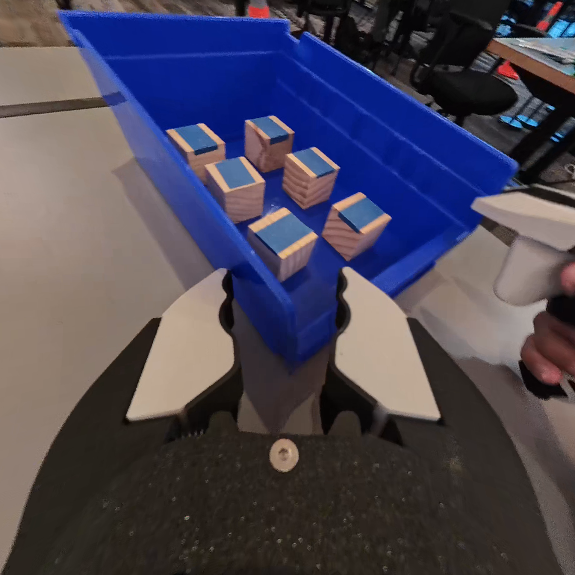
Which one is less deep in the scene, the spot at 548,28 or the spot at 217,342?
spot at 217,342
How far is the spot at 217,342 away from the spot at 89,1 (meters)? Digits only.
2.40
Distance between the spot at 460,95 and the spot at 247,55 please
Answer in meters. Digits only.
1.68
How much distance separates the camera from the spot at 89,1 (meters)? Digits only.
1.39
